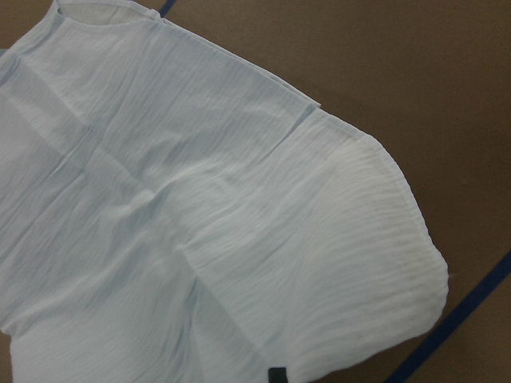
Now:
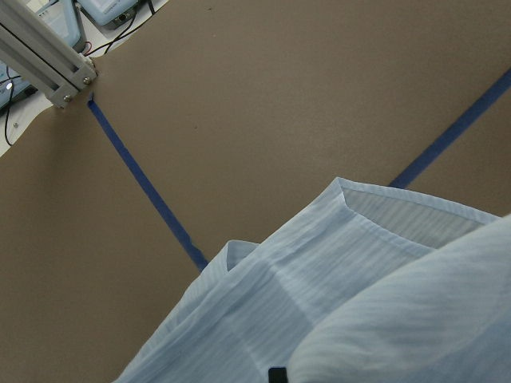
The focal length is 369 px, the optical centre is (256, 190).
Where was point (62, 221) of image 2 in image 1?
out of view
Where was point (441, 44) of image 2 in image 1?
out of view
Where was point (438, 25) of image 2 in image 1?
out of view
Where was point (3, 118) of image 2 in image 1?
out of view
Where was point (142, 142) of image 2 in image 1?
out of view
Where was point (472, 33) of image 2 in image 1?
out of view
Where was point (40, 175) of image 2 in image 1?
out of view
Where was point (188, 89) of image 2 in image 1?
out of view
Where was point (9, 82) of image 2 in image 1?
out of view
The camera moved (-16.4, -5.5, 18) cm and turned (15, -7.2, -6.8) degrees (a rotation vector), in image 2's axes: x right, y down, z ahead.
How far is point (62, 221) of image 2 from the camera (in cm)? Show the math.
Match in image 1: out of view, so can't triangulate
Depth ~ 38.4 cm
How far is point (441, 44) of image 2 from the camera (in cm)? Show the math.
Match in image 1: out of view, so can't triangulate
Depth ~ 29.9 cm
